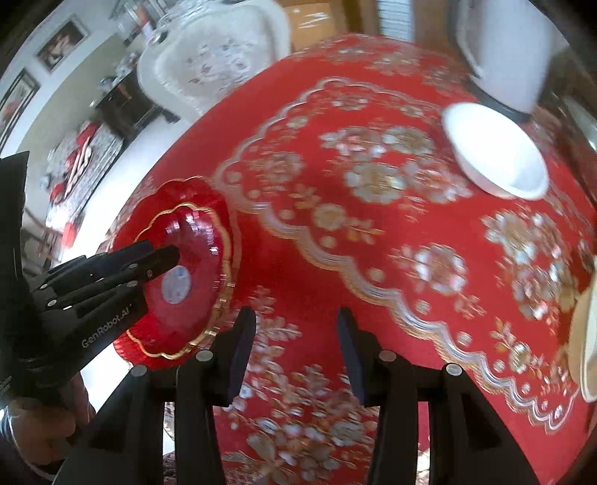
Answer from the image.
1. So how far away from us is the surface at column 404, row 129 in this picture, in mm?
224 millimetres
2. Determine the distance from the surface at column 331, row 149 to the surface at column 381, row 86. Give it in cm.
16.5 centimetres
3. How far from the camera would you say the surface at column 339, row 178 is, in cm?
22.1 centimetres
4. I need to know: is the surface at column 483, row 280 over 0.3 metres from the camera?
no
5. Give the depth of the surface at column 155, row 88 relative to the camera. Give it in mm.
465 millimetres
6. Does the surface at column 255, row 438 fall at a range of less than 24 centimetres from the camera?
yes
